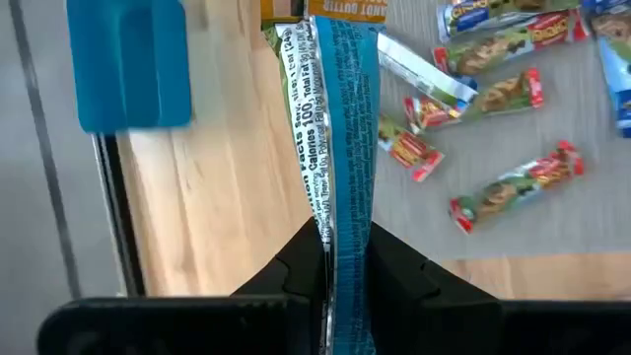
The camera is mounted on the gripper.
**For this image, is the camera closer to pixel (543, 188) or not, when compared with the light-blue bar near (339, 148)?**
No

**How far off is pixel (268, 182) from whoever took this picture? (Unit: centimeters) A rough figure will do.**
Roughly 41 centimeters

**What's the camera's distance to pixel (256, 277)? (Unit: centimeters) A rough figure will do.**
Roughly 7 centimeters

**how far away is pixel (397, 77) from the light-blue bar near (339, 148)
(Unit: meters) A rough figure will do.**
Roughly 0.32 meters

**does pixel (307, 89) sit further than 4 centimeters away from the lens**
Yes

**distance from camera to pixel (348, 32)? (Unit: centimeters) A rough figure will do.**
Roughly 8 centimeters

